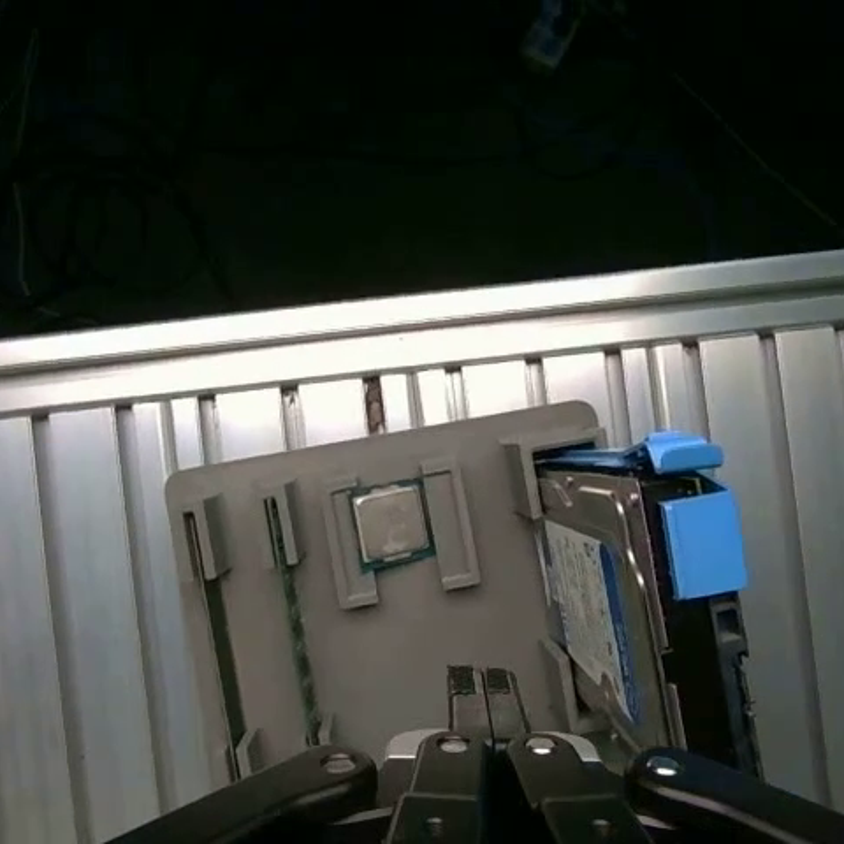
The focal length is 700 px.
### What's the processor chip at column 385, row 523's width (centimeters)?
3.1 cm

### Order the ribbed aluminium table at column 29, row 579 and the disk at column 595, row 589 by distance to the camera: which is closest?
the disk

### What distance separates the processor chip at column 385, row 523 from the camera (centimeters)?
32.0 cm

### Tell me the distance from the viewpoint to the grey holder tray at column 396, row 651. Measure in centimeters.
32.7 cm

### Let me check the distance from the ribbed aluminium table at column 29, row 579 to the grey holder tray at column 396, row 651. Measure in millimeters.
178 mm

